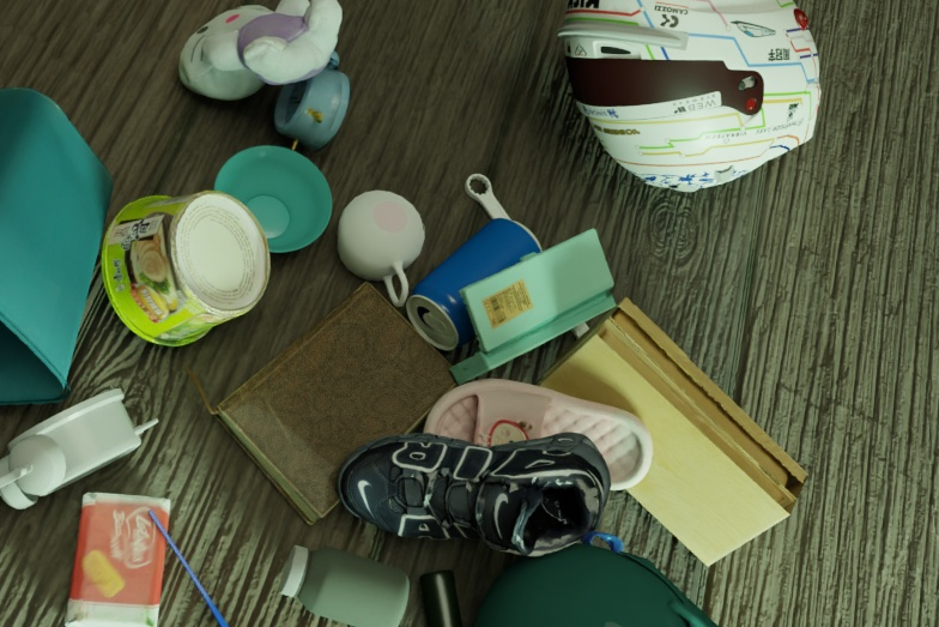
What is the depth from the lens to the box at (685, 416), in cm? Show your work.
Edge pixels: (577, 343), (767, 529)
Actual span parallel to the image plane ≈ 26.6 cm
Span in pixels = sqrt((767 - 577)^2 + (529 - 343)^2) = 266 px
Focal length ≈ 1100 px
Depth = focal length * actual span / span in pixels = 1100 * 26.6 / 266 = 110.0 cm
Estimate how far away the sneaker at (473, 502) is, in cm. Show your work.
Edge pixels: (338, 494), (610, 494)
Actual span parallel to the image plane ≈ 23.8 cm
Span in pixels = 610 - 338 = 272 px
Depth = focal length * actual span / span in pixels = 1100 * 23.8 / 272 = 96.2 cm
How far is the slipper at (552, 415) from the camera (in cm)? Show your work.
Edge pixels: (441, 396), (652, 461)
Actual span parallel to the image plane ≈ 21.4 cm
Span in pixels = sqrt((652 - 441)^2 + (461 - 396)^2) = 221 px
Depth = focal length * actual span / span in pixels = 1100 * 21.4 / 221 = 106.5 cm
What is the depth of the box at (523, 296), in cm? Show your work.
Edge pixels: (451, 367), (611, 293)
Actual span parallel to the image plane ≈ 17.9 cm
Span in pixels = sqrt((611 - 451)^2 + (367 - 293)^2) = 176 px
Depth = focal length * actual span / span in pixels = 1100 * 17.9 / 176 = 111.9 cm
